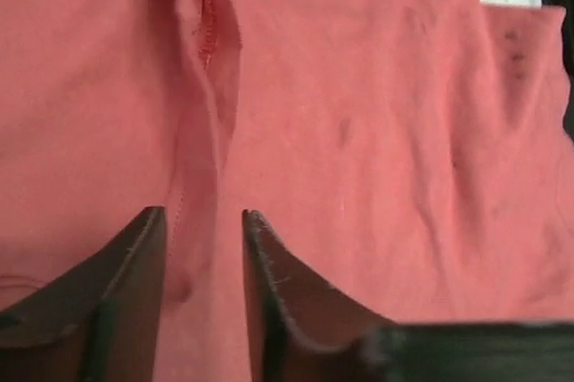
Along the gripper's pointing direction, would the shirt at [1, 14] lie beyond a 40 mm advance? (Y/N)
Y

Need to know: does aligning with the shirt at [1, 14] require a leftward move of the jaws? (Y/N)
Y

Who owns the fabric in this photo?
Can't tell from the photo.

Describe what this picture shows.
Two dark gripper fingers are positioned over a wrinkled, reddish-pink piece of cloth with a fold running down it.

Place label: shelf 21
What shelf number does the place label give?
The label gives shelf 21.

